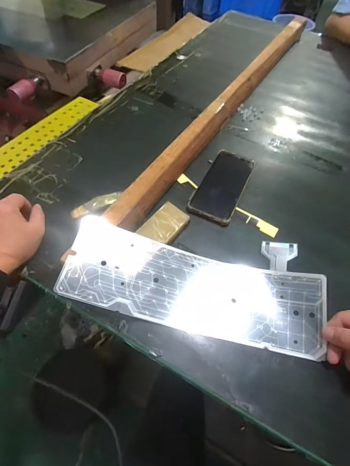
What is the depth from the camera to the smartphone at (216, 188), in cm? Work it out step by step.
Edges: (235, 154), (206, 219)
Real size across the view ≈ 12.9 cm
Size in the image = √((235 - 206)² + (219 - 154)²) = 71 px
Focal length ≈ 270 px
Depth = focal length × real size / size in the image = 270 × 12.9 / 71 = 49.1 cm
